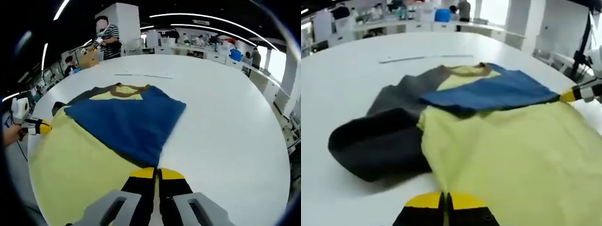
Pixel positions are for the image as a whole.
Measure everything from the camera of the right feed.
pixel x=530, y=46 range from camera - 335.8 cm.
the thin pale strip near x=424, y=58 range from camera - 40.2 cm.
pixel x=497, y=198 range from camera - 11.0 cm.
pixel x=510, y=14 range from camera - 338.8 cm.
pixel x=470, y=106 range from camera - 19.7 cm.
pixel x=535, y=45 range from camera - 335.4 cm.
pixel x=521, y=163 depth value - 14.2 cm.
